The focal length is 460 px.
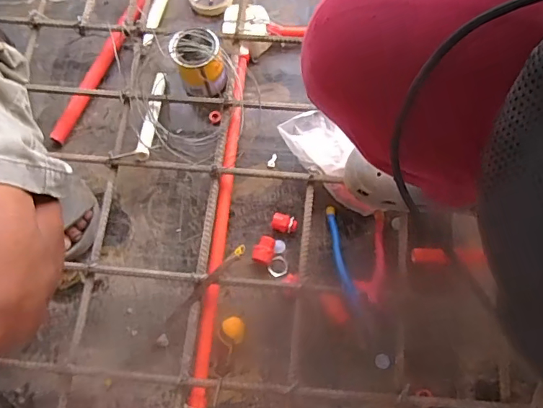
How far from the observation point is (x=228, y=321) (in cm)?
53.5

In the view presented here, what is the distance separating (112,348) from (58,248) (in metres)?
0.338

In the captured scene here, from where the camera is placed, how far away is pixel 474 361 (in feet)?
2.364

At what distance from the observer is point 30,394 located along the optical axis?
73.4cm

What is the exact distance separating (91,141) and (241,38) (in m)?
0.337

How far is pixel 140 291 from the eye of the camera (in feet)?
2.570

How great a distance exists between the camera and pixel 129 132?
837 mm

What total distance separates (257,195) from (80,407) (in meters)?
0.431

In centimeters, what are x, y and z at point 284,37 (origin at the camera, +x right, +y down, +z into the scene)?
(2.5, -31.0, 86.6)

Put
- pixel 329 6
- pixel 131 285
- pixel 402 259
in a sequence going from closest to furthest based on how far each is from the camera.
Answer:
pixel 329 6, pixel 402 259, pixel 131 285

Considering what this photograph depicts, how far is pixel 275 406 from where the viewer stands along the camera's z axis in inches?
27.82

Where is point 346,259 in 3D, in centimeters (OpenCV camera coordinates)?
(12.6, 9.2, 77.2)

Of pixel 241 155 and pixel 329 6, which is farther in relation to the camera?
pixel 241 155

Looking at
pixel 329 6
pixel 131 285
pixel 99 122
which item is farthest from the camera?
pixel 99 122

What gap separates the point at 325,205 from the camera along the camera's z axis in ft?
2.601

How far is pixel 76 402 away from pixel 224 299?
0.880 feet

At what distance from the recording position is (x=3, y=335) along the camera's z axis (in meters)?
0.374

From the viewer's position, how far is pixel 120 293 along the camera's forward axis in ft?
2.573

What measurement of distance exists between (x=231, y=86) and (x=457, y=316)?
21.19 inches

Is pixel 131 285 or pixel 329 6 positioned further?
pixel 131 285

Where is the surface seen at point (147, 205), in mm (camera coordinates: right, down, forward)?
(-216, 2, 823)

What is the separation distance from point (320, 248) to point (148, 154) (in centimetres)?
32.5

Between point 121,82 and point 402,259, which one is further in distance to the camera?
point 121,82
